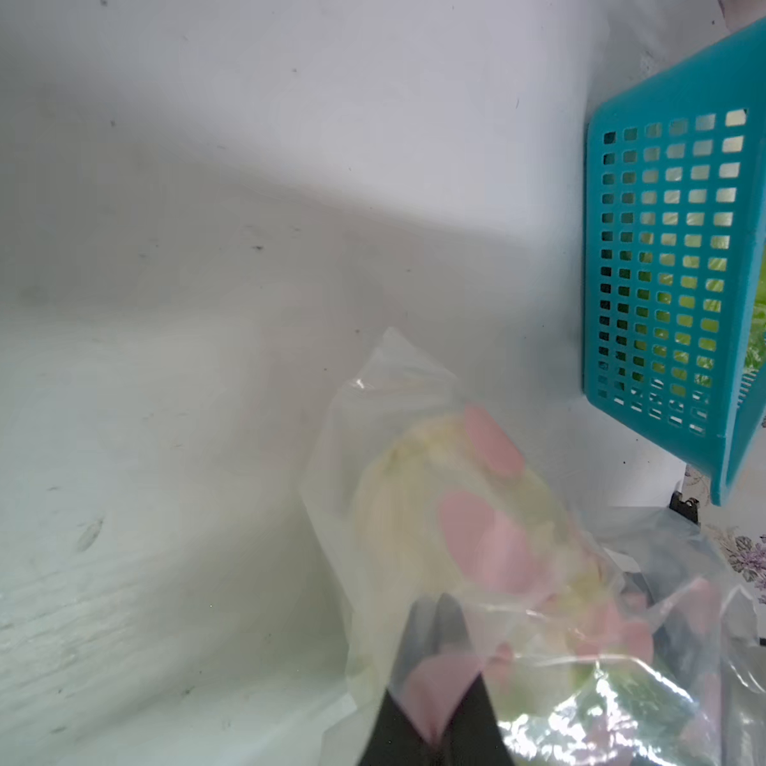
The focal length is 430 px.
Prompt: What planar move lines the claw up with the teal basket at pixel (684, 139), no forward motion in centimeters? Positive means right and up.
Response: 12.8, 9.1

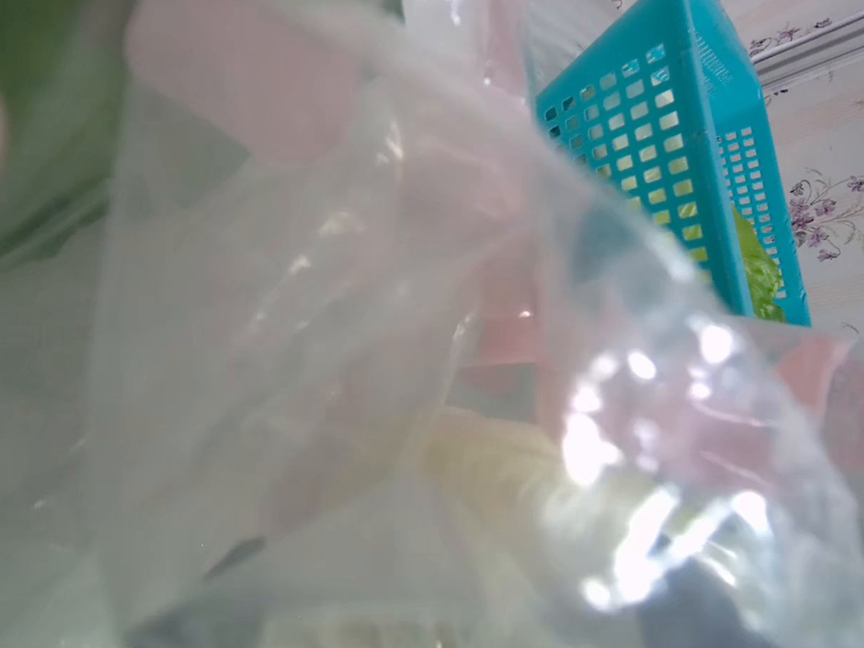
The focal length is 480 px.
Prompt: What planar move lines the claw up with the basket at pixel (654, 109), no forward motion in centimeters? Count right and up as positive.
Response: 11.0, 5.3

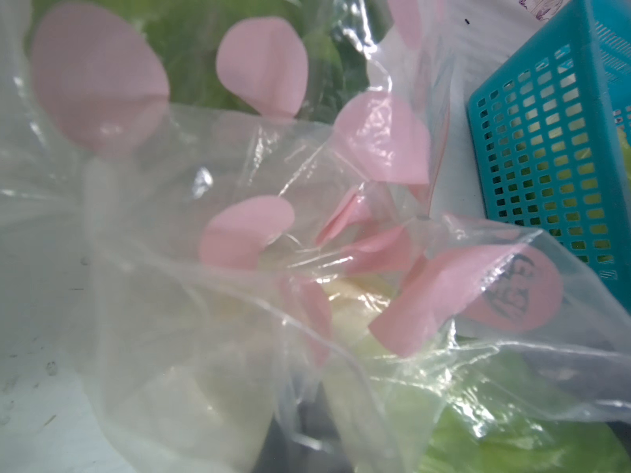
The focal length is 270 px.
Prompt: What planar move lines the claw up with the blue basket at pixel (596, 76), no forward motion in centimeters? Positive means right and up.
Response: 19.0, 9.5

